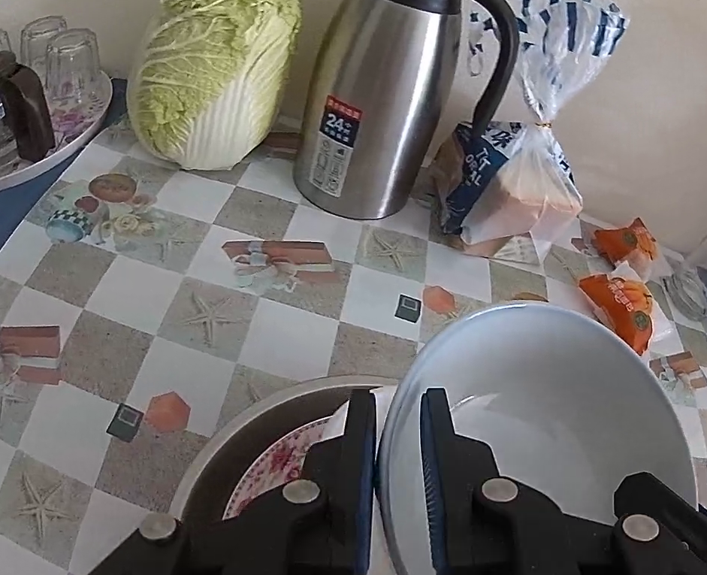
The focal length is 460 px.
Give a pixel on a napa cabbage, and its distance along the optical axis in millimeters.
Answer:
(216, 68), 330 millimeters

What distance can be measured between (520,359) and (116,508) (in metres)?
0.258

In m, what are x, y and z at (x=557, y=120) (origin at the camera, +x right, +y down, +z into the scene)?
(0.236, -0.198, 0.479)

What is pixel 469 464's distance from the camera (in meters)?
0.087

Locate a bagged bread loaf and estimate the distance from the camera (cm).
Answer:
(515,174), 37.4 cm

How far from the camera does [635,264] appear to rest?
0.470m

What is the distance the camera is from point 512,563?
0.060 metres

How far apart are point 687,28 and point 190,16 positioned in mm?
503

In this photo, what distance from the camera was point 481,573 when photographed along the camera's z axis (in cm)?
6.4

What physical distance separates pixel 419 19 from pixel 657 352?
0.419 meters

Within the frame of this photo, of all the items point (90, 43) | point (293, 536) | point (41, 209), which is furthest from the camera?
point (90, 43)

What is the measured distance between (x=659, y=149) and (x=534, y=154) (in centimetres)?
24.8

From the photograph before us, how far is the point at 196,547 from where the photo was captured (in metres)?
0.069

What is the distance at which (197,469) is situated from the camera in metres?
0.218

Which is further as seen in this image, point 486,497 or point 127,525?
point 127,525

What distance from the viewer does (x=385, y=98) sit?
35.8cm

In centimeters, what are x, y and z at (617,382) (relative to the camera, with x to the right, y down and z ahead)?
(9.2, 3.4, 14.1)

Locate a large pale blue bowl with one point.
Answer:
(545,430)

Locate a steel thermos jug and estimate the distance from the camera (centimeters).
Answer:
(387,84), 35.1 centimeters

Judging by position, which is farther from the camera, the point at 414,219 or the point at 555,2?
the point at 414,219

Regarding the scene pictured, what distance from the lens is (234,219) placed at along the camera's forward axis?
1.357 feet

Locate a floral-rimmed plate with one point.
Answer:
[275,467]
